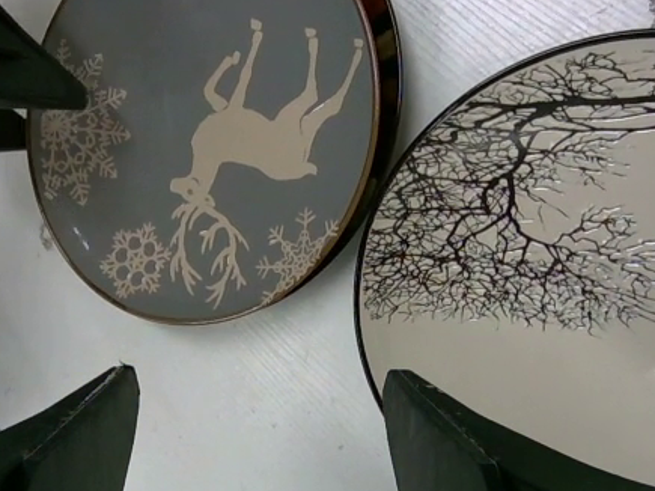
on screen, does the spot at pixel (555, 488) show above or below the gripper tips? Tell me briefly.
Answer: In the picture, the spot at pixel (555, 488) is below the gripper tips.
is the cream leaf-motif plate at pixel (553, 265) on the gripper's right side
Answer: Yes
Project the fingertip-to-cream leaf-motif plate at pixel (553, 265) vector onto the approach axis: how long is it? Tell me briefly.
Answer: The cream leaf-motif plate at pixel (553, 265): 9.5 cm.
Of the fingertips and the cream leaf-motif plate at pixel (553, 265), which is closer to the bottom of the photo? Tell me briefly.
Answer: The fingertips are nearer the bottom of the photo than the cream leaf-motif plate at pixel (553, 265).
